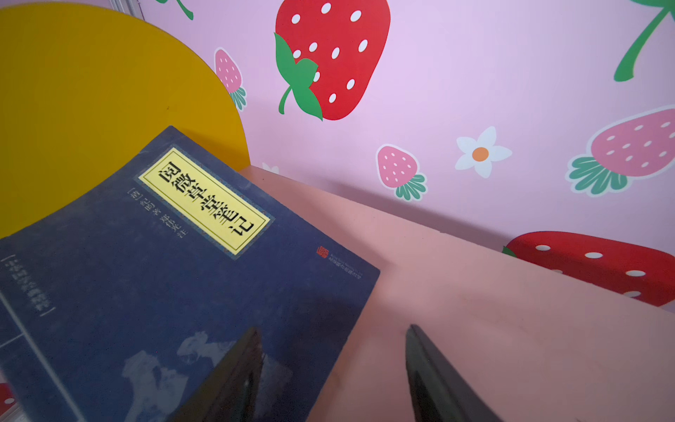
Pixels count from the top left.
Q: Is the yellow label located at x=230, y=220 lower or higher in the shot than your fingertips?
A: The yellow label located at x=230, y=220 is higher in the shot.
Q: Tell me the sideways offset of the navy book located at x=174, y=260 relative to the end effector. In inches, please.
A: Estimate: 3.6 inches left.
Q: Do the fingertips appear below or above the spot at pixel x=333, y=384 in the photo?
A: The fingertips appear above the spot at pixel x=333, y=384 in the photo.
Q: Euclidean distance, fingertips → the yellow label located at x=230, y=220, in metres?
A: roughly 0.100 metres
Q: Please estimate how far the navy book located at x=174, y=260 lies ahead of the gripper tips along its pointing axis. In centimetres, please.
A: Estimated 4.8 centimetres.
